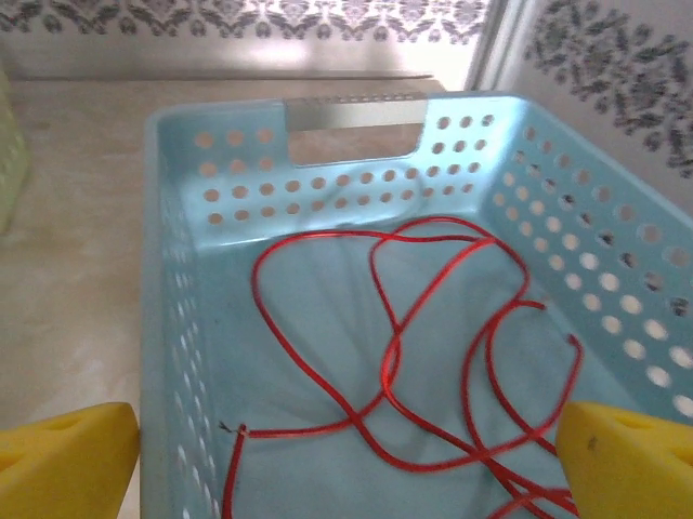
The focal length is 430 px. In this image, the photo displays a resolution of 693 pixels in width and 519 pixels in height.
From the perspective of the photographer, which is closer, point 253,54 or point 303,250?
point 303,250

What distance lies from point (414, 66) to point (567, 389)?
387mm

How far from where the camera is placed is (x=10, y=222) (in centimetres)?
24.9

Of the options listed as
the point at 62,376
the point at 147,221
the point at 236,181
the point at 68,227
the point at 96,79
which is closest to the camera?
the point at 147,221

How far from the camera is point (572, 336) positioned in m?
0.224

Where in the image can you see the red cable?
(390, 358)

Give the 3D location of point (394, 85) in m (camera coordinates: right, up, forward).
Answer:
(0.050, 0.188, 0.447)

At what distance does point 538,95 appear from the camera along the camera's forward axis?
0.431 meters

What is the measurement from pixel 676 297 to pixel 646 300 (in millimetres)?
13

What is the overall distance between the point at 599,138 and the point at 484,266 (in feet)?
0.674

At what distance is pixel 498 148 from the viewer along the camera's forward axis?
0.873 ft

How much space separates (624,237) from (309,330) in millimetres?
156

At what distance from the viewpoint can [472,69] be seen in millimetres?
483

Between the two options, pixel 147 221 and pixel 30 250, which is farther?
pixel 30 250

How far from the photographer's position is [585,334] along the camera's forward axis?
0.222 m

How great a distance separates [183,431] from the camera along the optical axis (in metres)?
0.114

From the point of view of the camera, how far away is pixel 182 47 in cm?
40.1

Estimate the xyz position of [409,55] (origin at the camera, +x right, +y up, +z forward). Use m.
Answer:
(0.068, 0.226, 0.459)

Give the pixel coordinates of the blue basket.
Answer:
(179, 227)
